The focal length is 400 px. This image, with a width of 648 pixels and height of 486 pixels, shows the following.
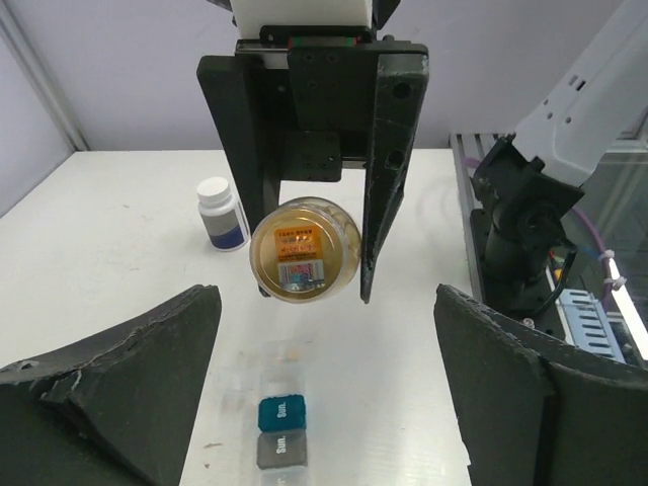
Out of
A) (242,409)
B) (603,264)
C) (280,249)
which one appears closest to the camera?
(280,249)

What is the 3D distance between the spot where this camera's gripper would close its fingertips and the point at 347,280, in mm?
28

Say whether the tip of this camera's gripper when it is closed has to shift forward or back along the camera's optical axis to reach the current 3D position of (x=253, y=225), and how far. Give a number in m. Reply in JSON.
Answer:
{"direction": "forward", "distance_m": 0.059}

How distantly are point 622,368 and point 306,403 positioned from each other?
315 mm

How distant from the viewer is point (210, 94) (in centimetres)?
17.6

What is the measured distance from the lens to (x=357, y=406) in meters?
0.353

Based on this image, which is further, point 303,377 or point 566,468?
point 303,377

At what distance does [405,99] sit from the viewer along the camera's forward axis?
0.552 ft

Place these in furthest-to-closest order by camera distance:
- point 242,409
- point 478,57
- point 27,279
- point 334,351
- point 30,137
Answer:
point 30,137, point 478,57, point 27,279, point 334,351, point 242,409

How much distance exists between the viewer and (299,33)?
0.175 metres

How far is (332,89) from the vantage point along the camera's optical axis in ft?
0.610

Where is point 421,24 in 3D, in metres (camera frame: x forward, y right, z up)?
(0.569, 0.141, 0.321)

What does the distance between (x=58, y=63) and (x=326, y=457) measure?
771 millimetres

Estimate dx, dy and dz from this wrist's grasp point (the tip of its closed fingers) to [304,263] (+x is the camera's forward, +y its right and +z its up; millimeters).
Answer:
(11, -8, 11)

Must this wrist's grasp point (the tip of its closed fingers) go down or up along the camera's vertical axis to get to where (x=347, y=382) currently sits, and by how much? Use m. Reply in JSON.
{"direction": "down", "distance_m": 0.108}

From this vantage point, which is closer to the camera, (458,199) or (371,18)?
(371,18)

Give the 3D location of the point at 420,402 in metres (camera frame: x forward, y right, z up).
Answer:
(0.350, 0.085, -0.138)

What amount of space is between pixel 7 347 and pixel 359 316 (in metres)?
0.391

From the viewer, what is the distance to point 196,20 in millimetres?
608

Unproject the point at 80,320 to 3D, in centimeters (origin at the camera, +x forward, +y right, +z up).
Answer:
(45.4, -28.1, -8.5)

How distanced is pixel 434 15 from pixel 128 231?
1.751 feet

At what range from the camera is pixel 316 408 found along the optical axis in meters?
0.355

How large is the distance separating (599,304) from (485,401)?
39.7 cm

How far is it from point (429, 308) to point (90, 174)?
2.024 feet

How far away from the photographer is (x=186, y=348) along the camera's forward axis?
0.118 metres

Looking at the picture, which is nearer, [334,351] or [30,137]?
[334,351]

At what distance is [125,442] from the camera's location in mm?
83
